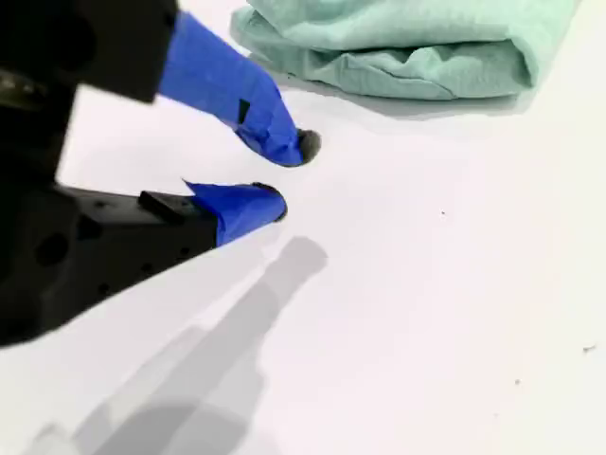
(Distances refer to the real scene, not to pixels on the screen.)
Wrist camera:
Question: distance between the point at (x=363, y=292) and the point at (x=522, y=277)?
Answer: A string stretched from the point at (x=363, y=292) to the point at (x=522, y=277) would measure 0.030 meters.

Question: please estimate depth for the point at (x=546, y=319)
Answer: The z-distance from the camera to the point at (x=546, y=319) is 0.063 meters.

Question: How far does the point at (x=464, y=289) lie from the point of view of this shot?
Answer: Looking through the camera, the point at (x=464, y=289) is about 0.071 meters away.

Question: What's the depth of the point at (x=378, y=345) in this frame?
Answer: By my estimate, the point at (x=378, y=345) is 0.071 meters from the camera.

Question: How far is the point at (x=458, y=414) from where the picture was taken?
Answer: The point at (x=458, y=414) is at a depth of 0.060 meters.

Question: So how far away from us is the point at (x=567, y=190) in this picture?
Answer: The estimated depth of the point at (x=567, y=190) from the camera is 0.075 meters.

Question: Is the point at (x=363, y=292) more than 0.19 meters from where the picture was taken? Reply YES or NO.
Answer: NO.

